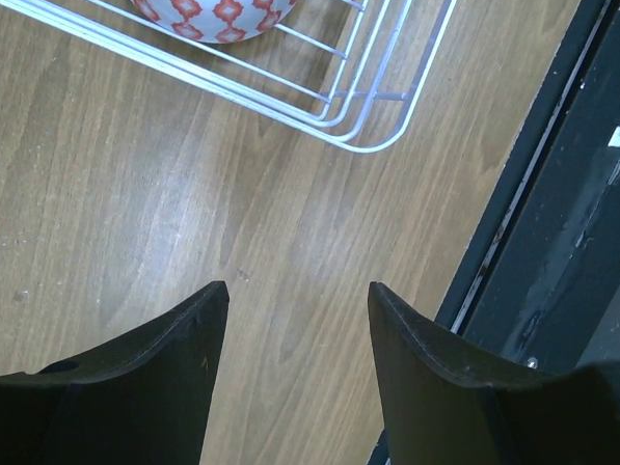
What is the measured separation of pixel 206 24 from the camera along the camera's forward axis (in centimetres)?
21.5

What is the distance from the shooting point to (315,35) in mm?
273

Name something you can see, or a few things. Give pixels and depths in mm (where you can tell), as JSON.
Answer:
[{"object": "dish rack", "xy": [374, 146]}, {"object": "red-white patterned bowl", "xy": [223, 6], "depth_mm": 205}]

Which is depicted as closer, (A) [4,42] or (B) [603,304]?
(A) [4,42]

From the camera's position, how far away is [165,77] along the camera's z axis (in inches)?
10.41

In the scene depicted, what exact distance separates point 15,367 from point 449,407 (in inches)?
13.28

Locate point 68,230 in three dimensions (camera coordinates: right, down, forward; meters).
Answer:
(-0.165, -0.001, 0.276)

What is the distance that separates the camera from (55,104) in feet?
0.845

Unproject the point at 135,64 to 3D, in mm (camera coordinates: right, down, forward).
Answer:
(-111, -107, 260)

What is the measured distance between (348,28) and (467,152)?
126 mm

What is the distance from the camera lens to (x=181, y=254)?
292 millimetres

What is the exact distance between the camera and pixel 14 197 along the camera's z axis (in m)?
0.266

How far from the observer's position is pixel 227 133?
0.278 meters

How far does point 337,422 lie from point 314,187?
20.6cm

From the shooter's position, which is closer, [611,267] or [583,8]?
[583,8]

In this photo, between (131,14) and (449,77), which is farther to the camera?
(449,77)

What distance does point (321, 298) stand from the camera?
31.8cm

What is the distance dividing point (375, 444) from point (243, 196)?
0.251 metres
